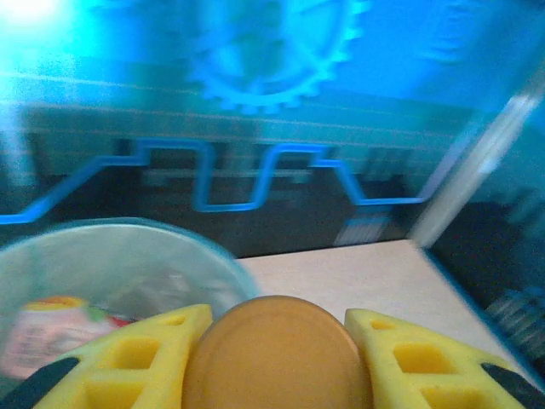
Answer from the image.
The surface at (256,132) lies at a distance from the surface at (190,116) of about 11 centimetres.
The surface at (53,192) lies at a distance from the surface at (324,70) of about 45 centimetres.
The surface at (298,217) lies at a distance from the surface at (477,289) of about 51 centimetres.
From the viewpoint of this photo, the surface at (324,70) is 52 centimetres away.
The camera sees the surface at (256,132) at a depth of 55 centimetres.
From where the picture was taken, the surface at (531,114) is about 71 centimetres away.
